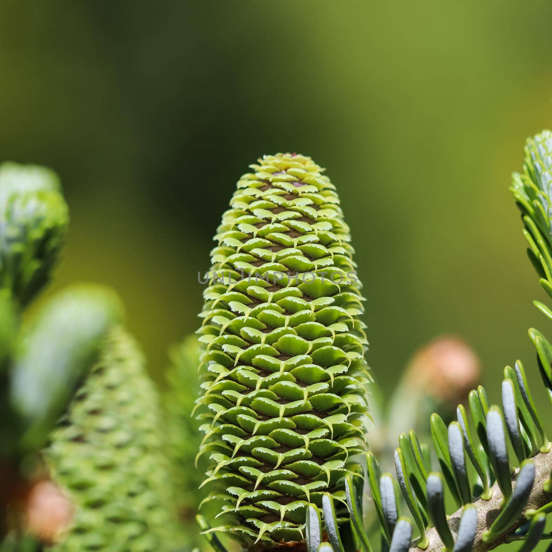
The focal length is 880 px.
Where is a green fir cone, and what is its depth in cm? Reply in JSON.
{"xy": [282, 355], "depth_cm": 13.1}
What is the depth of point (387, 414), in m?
0.193
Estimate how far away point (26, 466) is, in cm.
16.7
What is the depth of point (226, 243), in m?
0.132
